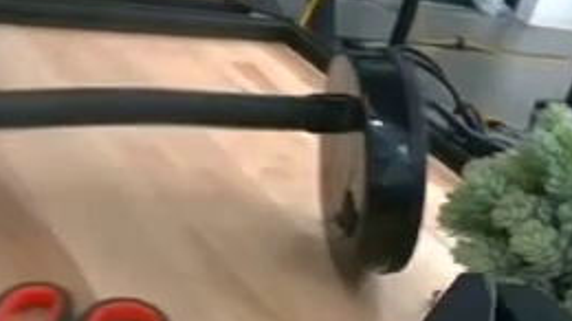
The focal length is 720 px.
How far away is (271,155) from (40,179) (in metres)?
0.157

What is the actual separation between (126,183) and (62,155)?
0.043 meters

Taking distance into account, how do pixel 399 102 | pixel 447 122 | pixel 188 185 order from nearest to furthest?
1. pixel 399 102
2. pixel 188 185
3. pixel 447 122

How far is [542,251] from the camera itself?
0.942 ft

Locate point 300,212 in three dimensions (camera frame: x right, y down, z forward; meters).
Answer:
(0.011, 0.033, 0.459)

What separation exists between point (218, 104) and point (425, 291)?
0.522 ft

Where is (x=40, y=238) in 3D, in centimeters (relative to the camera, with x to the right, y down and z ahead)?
(-11.6, 3.8, 37.8)

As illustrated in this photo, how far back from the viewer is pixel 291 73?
0.678m

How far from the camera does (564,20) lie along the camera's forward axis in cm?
481.9

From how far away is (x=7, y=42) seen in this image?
0.571 metres

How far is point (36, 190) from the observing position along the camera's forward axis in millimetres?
413

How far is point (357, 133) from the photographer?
367 mm

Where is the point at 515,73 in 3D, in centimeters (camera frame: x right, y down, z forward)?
(133.8, -51.1, 400.7)

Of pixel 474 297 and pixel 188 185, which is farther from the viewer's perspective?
pixel 188 185

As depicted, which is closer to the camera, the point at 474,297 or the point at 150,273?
the point at 474,297

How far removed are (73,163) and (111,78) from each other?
0.135 m

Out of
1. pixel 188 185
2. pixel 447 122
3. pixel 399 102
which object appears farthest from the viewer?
pixel 447 122

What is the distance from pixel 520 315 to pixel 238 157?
1.397 feet

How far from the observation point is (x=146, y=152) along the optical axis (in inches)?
18.89

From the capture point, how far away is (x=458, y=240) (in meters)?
0.321

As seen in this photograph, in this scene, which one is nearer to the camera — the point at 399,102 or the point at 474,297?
the point at 474,297

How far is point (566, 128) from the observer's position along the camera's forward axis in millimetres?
327

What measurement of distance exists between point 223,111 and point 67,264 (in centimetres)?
11.0
